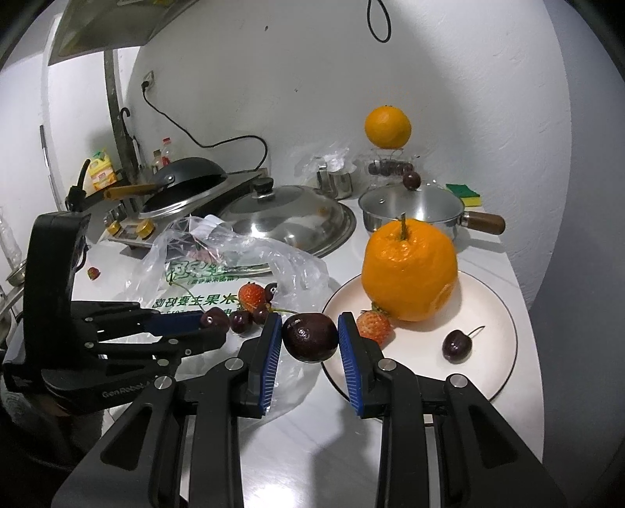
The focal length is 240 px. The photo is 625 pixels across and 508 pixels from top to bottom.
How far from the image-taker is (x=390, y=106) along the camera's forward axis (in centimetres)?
38.5

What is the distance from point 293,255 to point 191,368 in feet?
0.56

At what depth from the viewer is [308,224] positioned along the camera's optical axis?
0.39m

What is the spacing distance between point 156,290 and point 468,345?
14.95 inches

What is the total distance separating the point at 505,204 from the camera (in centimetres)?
46.2

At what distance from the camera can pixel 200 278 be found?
0.36m

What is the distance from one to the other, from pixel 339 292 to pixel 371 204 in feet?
0.55

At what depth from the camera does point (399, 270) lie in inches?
6.94

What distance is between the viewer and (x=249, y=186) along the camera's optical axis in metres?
0.63

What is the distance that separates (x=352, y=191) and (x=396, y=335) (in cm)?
44.7

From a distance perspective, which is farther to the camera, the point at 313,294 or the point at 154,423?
the point at 313,294

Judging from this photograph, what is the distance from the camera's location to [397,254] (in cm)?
18.0

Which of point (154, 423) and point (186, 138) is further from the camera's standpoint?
point (186, 138)

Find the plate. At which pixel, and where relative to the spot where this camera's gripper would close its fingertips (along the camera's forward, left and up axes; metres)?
(496, 352), offset (0.022, -0.165, -0.049)

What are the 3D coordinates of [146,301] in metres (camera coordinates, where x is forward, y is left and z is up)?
(0.271, 0.223, -0.062)

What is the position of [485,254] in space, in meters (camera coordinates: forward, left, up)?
(0.296, -0.269, 0.002)

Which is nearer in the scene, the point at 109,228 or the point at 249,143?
the point at 109,228

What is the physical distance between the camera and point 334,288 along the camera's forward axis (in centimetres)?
29.4

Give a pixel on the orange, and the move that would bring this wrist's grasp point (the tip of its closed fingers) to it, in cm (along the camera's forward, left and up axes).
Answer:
(408, 270), offset (4.4, -7.5, 2.6)
